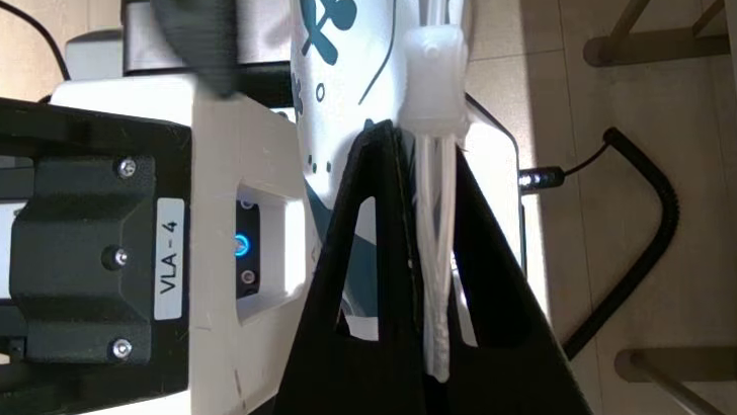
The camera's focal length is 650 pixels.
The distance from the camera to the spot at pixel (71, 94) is 0.25 metres.
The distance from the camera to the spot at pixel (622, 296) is 0.89 metres.
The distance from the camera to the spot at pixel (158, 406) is 0.23 metres.
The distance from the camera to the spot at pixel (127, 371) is 0.21 metres.
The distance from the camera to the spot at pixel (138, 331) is 0.22 metres.
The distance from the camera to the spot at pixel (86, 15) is 1.13 metres.
